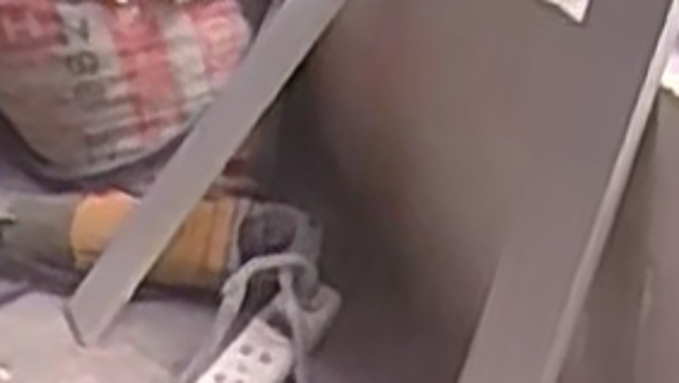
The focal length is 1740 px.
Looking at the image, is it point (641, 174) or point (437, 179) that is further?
point (437, 179)

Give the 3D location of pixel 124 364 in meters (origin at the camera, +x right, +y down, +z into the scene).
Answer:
(-0.151, 0.122, 1.218)

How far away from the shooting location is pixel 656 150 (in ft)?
2.945

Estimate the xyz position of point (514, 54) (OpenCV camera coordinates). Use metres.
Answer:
(0.102, -0.081, 1.036)

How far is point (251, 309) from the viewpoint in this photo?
1201 millimetres

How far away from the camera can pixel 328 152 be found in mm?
1268

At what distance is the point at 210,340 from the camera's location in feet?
3.795

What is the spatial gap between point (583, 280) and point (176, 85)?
0.418 metres

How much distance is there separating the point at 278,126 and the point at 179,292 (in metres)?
0.150

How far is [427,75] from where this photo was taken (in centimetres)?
115.3

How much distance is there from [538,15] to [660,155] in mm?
139

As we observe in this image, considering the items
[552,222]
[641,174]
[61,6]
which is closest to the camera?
[641,174]

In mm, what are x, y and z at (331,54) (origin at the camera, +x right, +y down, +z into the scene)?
(-6, -99, 1255)

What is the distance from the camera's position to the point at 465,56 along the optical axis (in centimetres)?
109.5

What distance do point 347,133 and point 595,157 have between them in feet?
0.975

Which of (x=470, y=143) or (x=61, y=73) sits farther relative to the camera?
(x=61, y=73)

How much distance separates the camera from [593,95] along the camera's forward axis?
965 mm

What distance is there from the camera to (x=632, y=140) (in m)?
0.941

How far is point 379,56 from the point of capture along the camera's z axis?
120.1 cm

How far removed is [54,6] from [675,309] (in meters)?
0.561

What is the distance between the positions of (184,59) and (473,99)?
0.960 feet

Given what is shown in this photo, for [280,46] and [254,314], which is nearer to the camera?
[254,314]

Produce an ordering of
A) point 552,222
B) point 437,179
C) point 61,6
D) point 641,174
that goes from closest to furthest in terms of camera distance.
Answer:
point 641,174 < point 552,222 < point 437,179 < point 61,6
